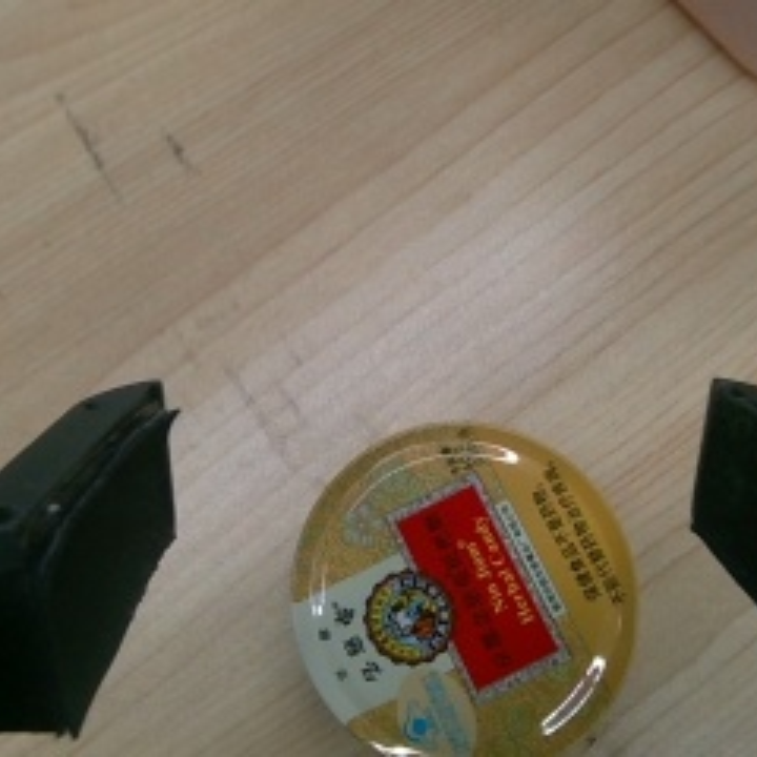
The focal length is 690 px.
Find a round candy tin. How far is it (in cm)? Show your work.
Position in the image: (468, 585)
Edge pixels: (294, 589), (635, 589)
Apparent size = 635 − 294 = 341 px
Physical size ≈ 6.8 cm
Depth = focal length × physical size / apparent size = 690 × 6.8 / 341 = 13.8 cm
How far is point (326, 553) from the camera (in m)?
0.141
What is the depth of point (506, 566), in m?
0.137
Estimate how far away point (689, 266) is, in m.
0.173
